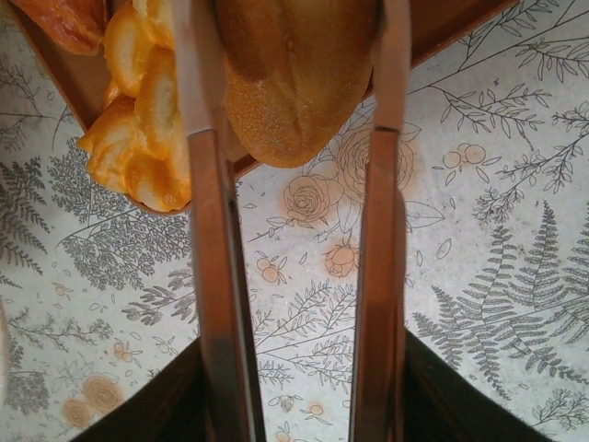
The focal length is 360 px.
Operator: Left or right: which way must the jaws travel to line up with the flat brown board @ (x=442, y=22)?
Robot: right
